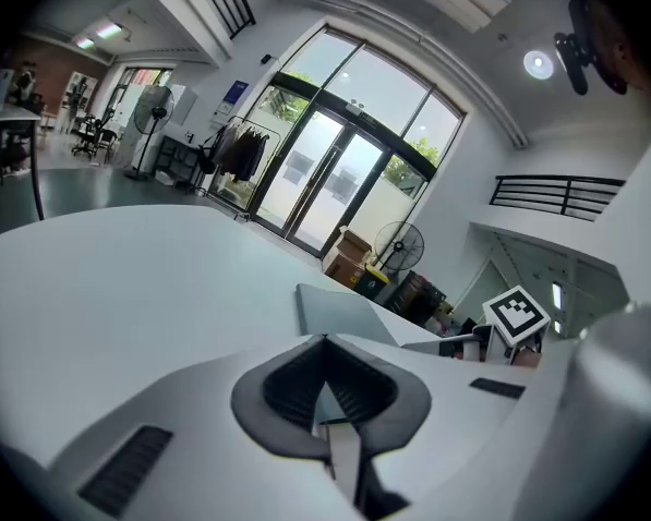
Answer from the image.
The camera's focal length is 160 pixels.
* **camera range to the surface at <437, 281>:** 302 centimeters
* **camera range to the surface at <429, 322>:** 263 centimeters
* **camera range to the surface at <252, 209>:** 276 centimeters
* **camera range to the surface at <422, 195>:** 267 centimeters
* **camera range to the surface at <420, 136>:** 240 centimeters
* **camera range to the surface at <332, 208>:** 284 centimeters
